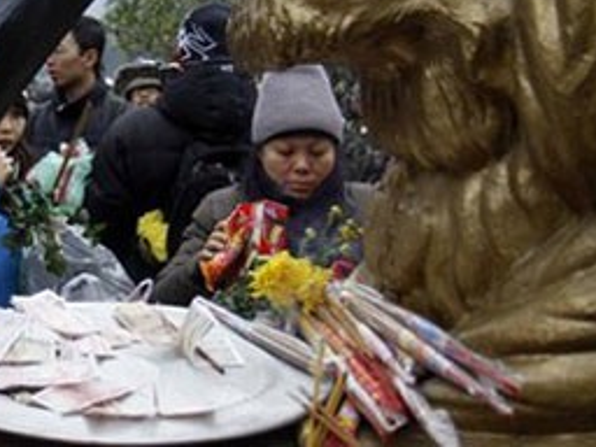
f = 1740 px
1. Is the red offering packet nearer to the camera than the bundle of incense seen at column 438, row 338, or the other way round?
bundle of incense
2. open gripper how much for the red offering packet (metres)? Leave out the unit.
0.12
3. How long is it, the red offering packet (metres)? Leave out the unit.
0.23
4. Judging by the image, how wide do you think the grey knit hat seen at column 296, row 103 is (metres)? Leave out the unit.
0.18
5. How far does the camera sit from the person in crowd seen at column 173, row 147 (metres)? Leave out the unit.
4.65
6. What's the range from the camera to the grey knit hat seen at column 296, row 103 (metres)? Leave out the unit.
3.85
